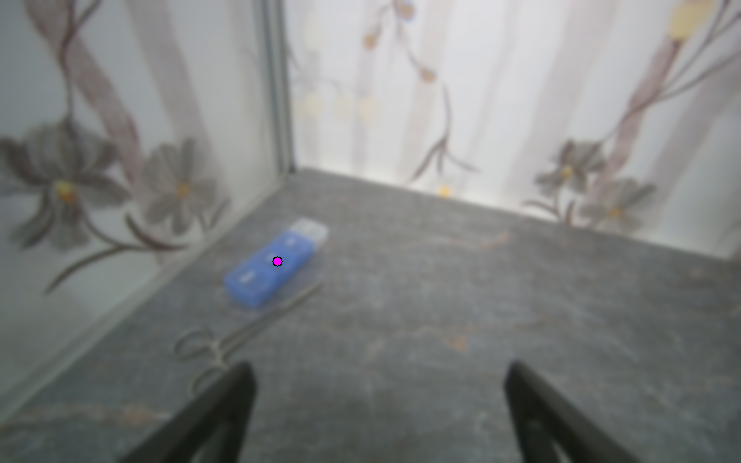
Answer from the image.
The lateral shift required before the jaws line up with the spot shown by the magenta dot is 9.9 cm to the left.
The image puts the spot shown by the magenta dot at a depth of 25.6 cm.
